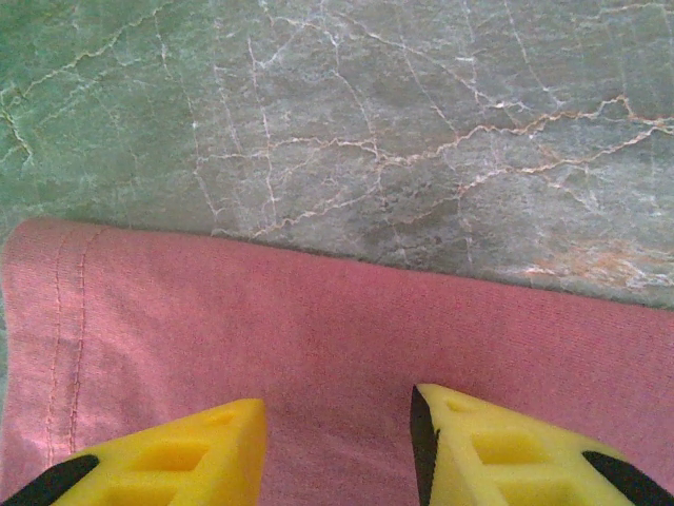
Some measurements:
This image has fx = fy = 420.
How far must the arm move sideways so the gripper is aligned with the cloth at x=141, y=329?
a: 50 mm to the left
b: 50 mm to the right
a: 50 mm to the left
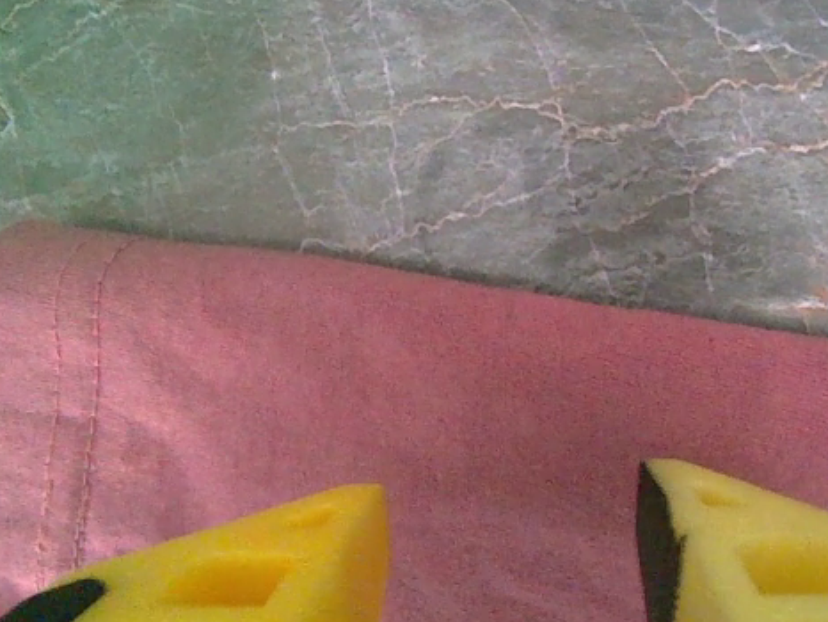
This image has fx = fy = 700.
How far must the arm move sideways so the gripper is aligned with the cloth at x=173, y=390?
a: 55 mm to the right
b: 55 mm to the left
b: 55 mm to the left
